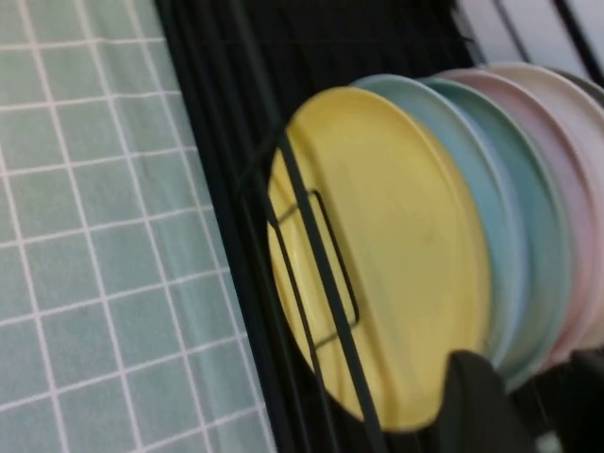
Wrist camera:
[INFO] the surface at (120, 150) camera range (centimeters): 40.0
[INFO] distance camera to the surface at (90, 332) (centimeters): 34.3
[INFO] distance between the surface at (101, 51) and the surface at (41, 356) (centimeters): 22.6
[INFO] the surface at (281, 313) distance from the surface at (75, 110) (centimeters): 20.0
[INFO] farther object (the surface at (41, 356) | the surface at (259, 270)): surface at (259, 270)
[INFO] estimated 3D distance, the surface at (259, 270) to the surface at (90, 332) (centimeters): 11.0
